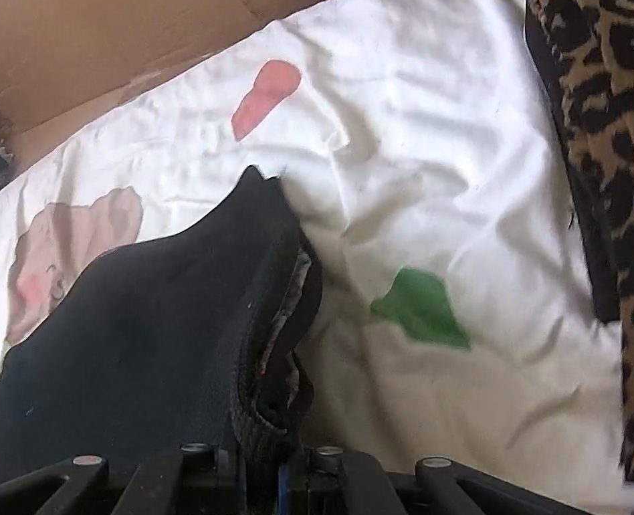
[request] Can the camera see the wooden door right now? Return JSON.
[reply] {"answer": false}
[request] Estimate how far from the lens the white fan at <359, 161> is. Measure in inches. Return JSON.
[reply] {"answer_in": null}
[request] Locate a cream cartoon-print sheet and estimate the distance from the camera (inches). Return JSON.
[reply] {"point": [436, 136], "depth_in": 11.0}
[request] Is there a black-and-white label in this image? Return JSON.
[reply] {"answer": false}
